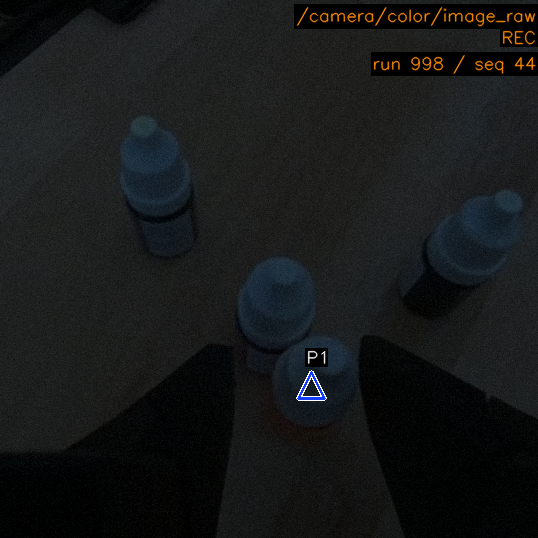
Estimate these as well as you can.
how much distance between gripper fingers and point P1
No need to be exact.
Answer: Around 13 millimetres.
